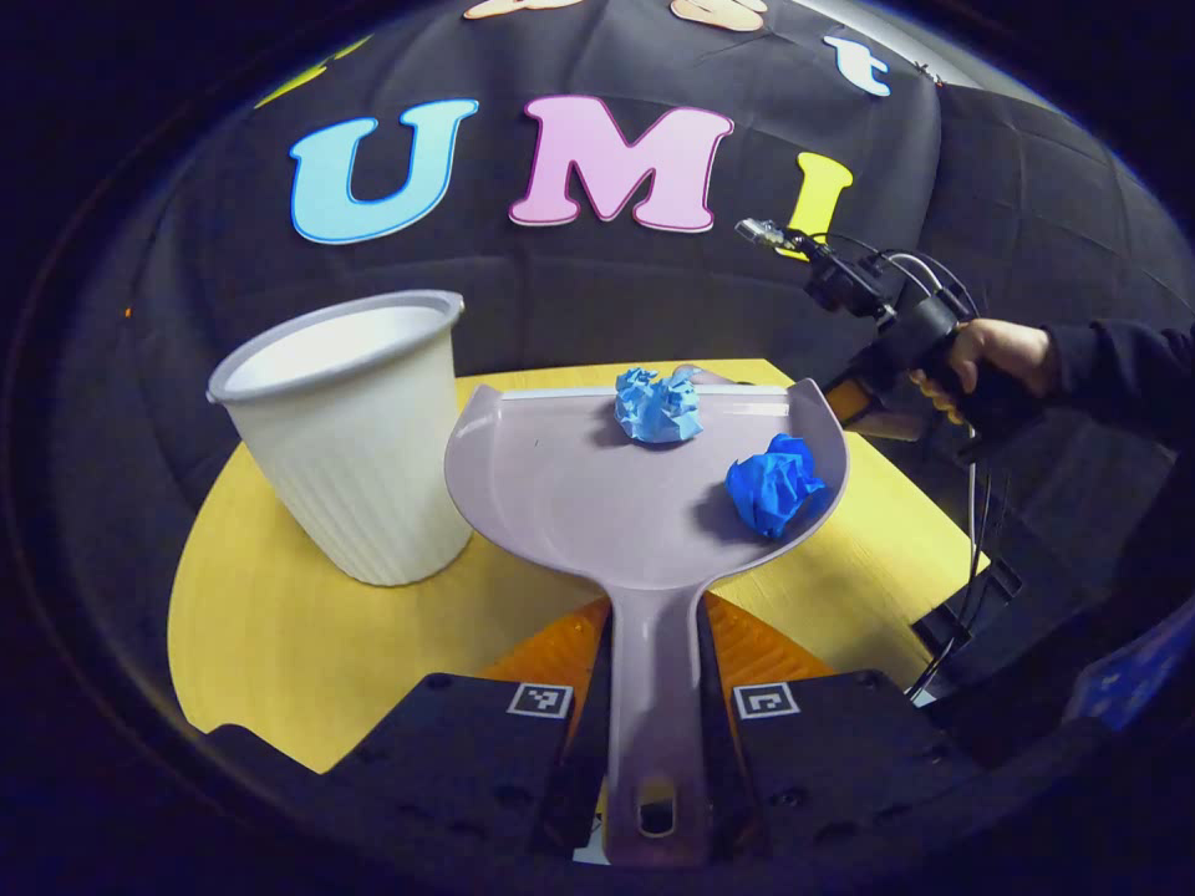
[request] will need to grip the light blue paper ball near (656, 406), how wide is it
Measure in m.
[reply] 0.039 metres or so.
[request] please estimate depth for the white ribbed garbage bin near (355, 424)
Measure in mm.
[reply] 154 millimetres, roughly.
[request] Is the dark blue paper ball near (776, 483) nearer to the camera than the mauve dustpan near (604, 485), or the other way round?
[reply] It looks like the dark blue paper ball is nearer.
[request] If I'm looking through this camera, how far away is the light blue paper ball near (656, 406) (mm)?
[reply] Estimated at 186 millimetres.
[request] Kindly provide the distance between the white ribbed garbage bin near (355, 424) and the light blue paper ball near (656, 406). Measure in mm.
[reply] That's roughly 150 millimetres.
